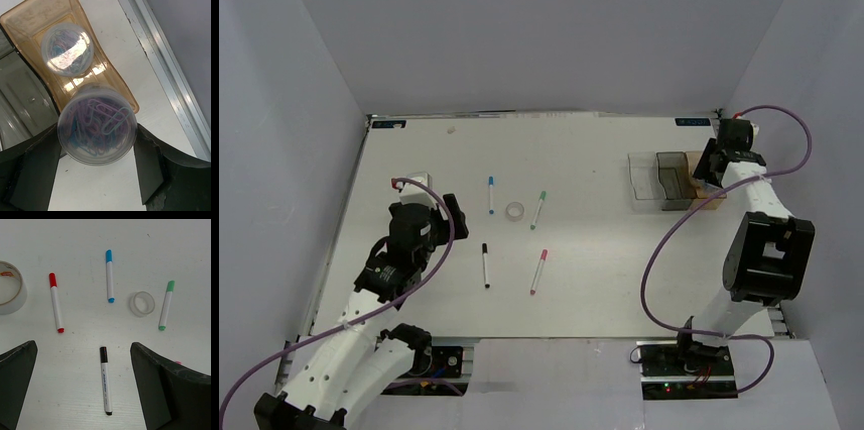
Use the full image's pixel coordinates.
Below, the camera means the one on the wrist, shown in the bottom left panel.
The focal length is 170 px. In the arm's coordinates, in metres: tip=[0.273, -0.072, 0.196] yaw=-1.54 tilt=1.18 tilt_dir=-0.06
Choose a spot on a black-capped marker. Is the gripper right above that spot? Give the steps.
Black-capped marker: pixel (105, 379)
Where the gripper would land: (66, 362)
Error right in the image: about 0.073 m
Error up in the image: about -0.029 m
Image right, in the arm's axes = (cos(yaw), sin(yaw)) = (cos(-1.54), sin(-1.54)) = (0.031, -1.000)
Image up, in the arm's axes = (-sin(yaw), cos(yaw)) = (1.000, 0.031)
Move = error right * image right + error up * image up = 0.073 * (0.031, -1.000) + (-0.029) * (1.000, 0.031) = (-0.027, -0.074) m
New position = tip + move = (0.273, -0.072) + (-0.027, -0.074) = (0.246, -0.146) m
Length of the move = sqrt((-0.027)^2 + (-0.074)^2) = 0.079 m
Lined up (within 0.02 m)? 0.079 >= 0.02, so no
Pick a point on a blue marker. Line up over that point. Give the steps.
Blue marker: pixel (109, 276)
Where the gripper would land: (66, 362)
Error right in the image: about 0.083 m
Error up in the image: about 0.181 m
Image right, in the arm's axes = (cos(yaw), sin(yaw)) = (cos(-1.54), sin(-1.54)) = (0.031, -1.000)
Image up, in the arm's axes = (-sin(yaw), cos(yaw)) = (1.000, 0.031)
Move = error right * image right + error up * image up = 0.083 * (0.031, -1.000) + 0.181 * (1.000, 0.031) = (0.184, -0.077) m
New position = tip + move = (0.273, -0.072) + (0.184, -0.077) = (0.457, -0.149) m
Length of the move = sqrt(0.184^2 + (-0.077)^2) = 0.199 m
Lined up to begin with (within 0.02 m)? 0.199 >= 0.02, so no
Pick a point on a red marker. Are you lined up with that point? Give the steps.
Red marker: pixel (56, 302)
Where the gripper would land: (66, 362)
Error right in the image: about -0.024 m
Error up in the image: about 0.112 m
Image right, in the arm's axes = (cos(yaw), sin(yaw)) = (cos(-1.54), sin(-1.54)) = (0.031, -1.000)
Image up, in the arm's axes = (-sin(yaw), cos(yaw)) = (1.000, 0.031)
Move = error right * image right + error up * image up = -0.024 * (0.031, -1.000) + 0.112 * (1.000, 0.031) = (0.111, 0.027) m
New position = tip + move = (0.273, -0.072) + (0.111, 0.027) = (0.384, -0.045) m
Length of the move = sqrt(0.111^2 + 0.027^2) = 0.114 m
Lined up (within 0.02 m)? 0.114 >= 0.02, so no
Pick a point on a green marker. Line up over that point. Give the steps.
Green marker: pixel (166, 305)
Where the gripper would land: (66, 362)
Error right in the image: about 0.214 m
Error up in the image: about 0.126 m
Image right, in the arm's axes = (cos(yaw), sin(yaw)) = (cos(-1.54), sin(-1.54)) = (0.031, -1.000)
Image up, in the arm's axes = (-sin(yaw), cos(yaw)) = (1.000, 0.031)
Move = error right * image right + error up * image up = 0.214 * (0.031, -1.000) + 0.126 * (1.000, 0.031) = (0.133, -0.210) m
New position = tip + move = (0.273, -0.072) + (0.133, -0.210) = (0.406, -0.282) m
Length of the move = sqrt(0.133^2 + (-0.210)^2) = 0.249 m
Lined up to begin with (within 0.02 m)? 0.249 >= 0.02, so no
